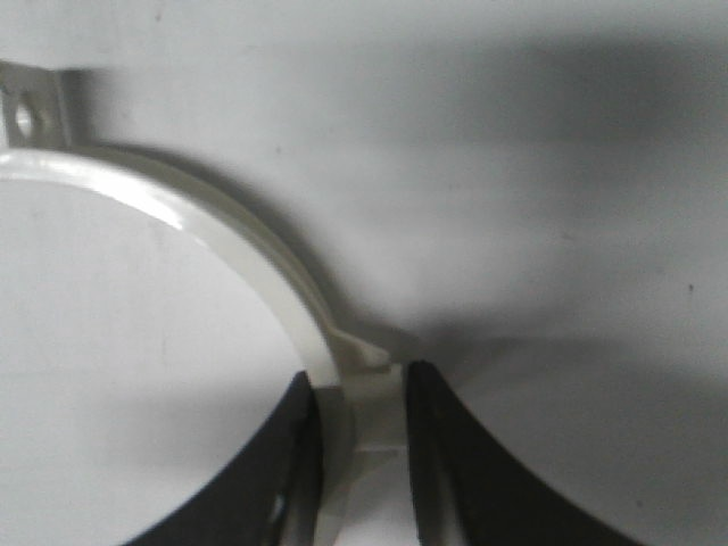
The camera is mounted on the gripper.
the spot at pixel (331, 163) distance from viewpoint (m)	0.123
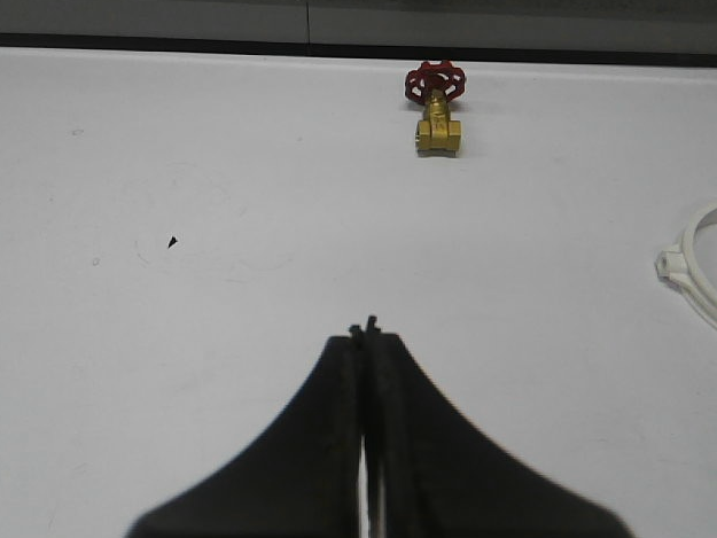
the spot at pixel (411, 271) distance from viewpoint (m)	0.395
